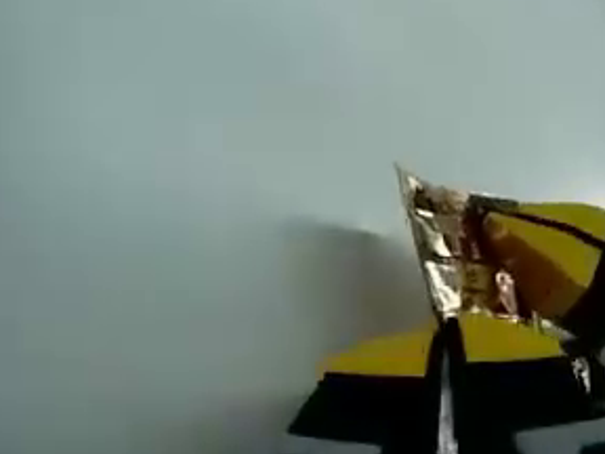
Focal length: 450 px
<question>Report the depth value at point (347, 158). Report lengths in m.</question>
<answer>0.178 meters</answer>
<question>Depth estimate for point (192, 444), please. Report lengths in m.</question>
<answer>0.119 meters</answer>
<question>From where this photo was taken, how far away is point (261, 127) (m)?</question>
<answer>0.160 meters</answer>
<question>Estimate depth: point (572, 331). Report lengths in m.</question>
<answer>0.137 meters</answer>
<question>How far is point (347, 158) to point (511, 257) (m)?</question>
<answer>0.075 meters</answer>
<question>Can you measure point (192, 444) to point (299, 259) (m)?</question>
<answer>0.074 meters</answer>
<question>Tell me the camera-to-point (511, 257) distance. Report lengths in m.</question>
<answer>0.150 meters</answer>
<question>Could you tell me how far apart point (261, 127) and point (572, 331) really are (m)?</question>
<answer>0.136 meters</answer>
